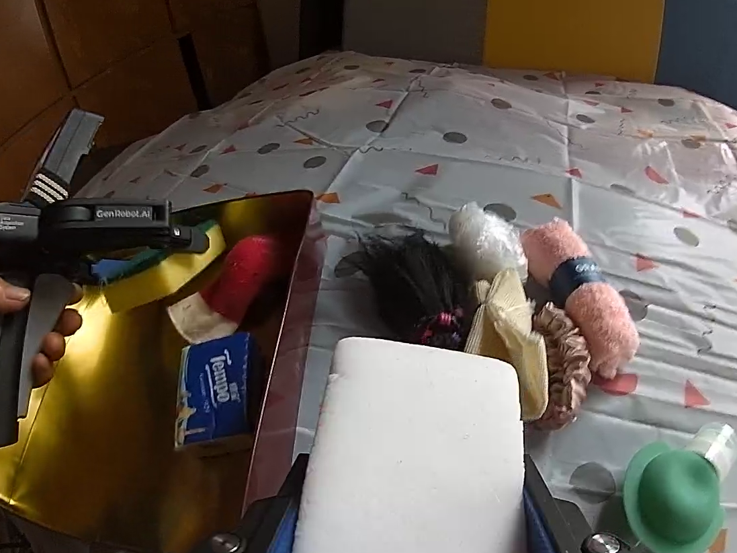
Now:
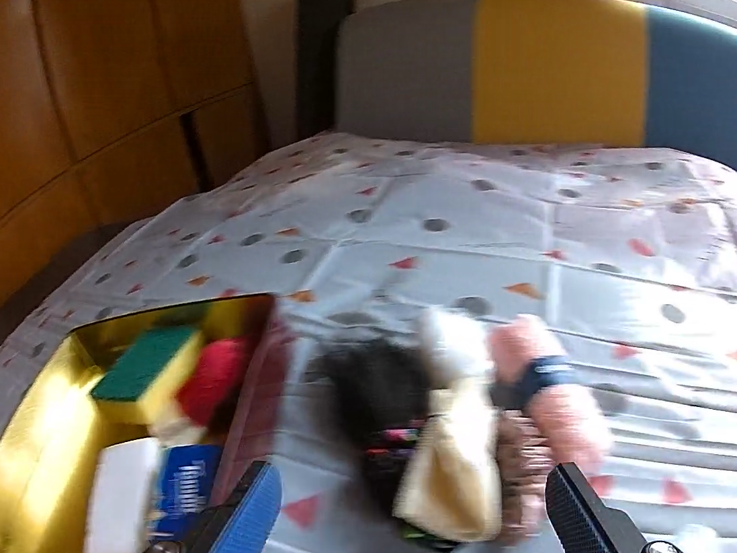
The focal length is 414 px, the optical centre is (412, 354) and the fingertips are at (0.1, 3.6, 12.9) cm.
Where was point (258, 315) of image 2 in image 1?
[294, 210]
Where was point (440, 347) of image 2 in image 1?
[477, 242]
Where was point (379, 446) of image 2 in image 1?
[425, 331]
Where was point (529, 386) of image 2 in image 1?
[562, 284]
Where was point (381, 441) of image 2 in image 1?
[426, 327]
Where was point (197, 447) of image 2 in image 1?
[227, 339]
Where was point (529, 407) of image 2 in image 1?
[568, 300]
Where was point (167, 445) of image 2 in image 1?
[195, 342]
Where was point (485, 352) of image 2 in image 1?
[520, 249]
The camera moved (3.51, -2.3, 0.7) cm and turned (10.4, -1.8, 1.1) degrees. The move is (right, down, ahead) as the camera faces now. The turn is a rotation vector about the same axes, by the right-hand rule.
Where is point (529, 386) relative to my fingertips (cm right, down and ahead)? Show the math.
Match in image 1: (562, 284)
Lens distortion: too large to triangulate
Depth ~ 25.8 cm
Right of the camera ~ 7.5 cm
Down from the camera ~ 2.1 cm
Offset = (right, down, depth) - fingertips = (7.5, 2.1, 25.8) - (0.1, 3.6, 12.9) = (7.4, -1.5, 12.9) cm
If I closed now, would that point be between the fingertips? no
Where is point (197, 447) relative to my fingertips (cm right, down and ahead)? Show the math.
Match in image 1: (227, 339)
Lens distortion: too large to triangulate
Depth ~ 23.8 cm
Right of the camera ~ -13.9 cm
Down from the camera ~ 6.0 cm
Offset = (right, down, depth) - fingertips = (-13.9, 6.0, 23.8) - (0.1, 3.6, 12.9) = (-14.0, 2.4, 10.9) cm
If I closed now, would that point be between the fingertips? no
